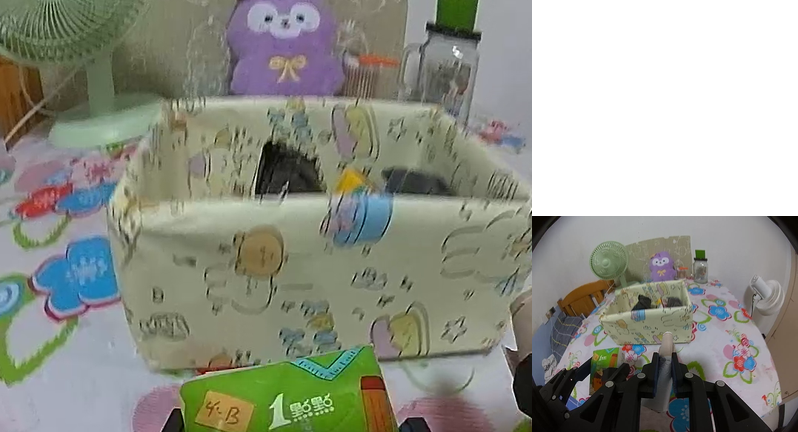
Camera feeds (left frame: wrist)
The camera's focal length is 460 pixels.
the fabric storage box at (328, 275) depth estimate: 7 in.
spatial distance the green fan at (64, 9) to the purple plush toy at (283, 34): 10 in.
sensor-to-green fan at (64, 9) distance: 16 in.
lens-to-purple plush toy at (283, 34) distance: 21 in.
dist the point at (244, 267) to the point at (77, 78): 24 in.
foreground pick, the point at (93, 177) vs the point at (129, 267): The point at (129, 267).
